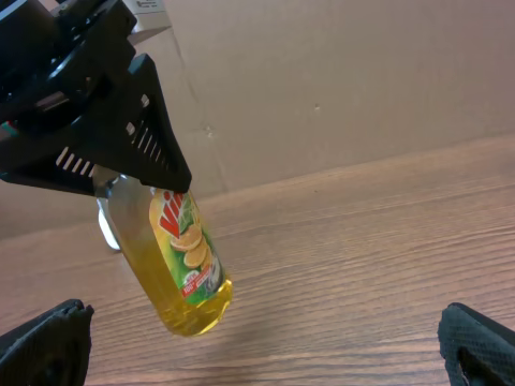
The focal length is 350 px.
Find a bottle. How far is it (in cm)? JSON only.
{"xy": [156, 224], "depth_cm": 20.3}
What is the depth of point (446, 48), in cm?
52.5
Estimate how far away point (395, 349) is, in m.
0.280
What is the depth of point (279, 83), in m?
0.565
